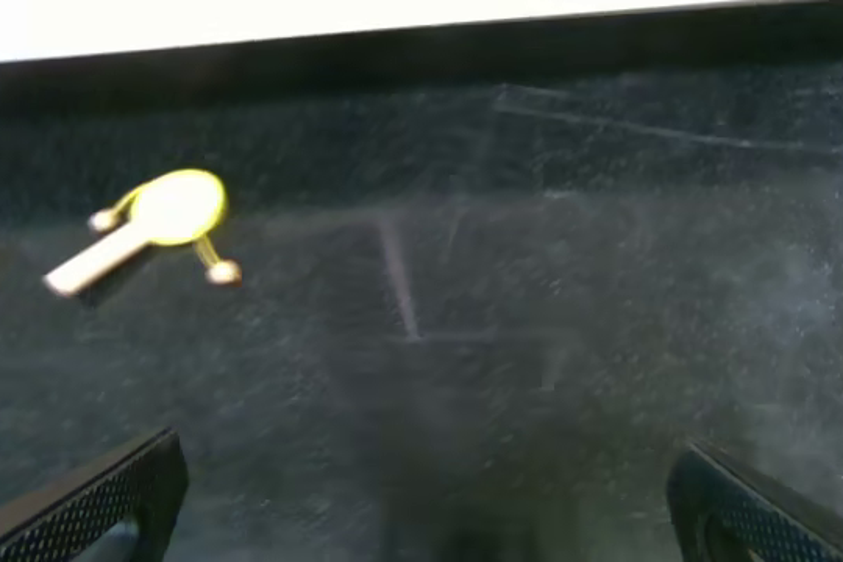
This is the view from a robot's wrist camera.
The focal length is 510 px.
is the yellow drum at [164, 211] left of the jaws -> yes
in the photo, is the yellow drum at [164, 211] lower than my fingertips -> no
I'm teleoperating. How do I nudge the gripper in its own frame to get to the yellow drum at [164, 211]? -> left 15.4cm, then down 2.7cm, then forward 20.1cm
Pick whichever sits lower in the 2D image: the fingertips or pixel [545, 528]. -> pixel [545, 528]
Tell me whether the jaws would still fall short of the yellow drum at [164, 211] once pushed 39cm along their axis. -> no
